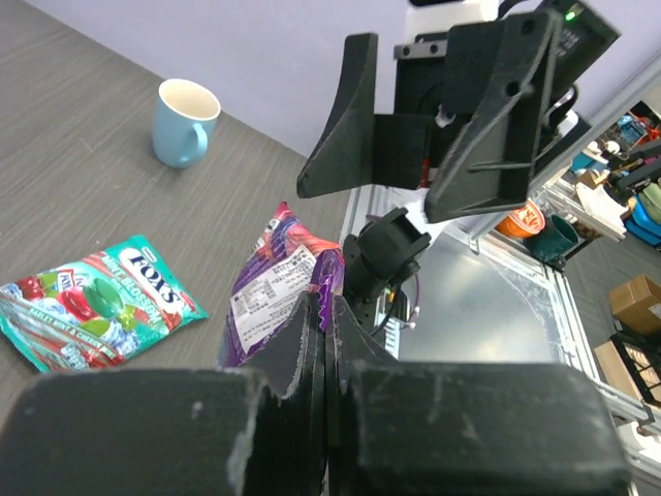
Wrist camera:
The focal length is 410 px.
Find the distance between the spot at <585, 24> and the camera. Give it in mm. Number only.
250
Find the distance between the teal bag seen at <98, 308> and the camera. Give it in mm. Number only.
395
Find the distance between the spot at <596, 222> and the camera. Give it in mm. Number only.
1262
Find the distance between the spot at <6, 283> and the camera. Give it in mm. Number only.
397
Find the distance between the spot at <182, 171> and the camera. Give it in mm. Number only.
603
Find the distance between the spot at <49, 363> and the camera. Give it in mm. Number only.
358
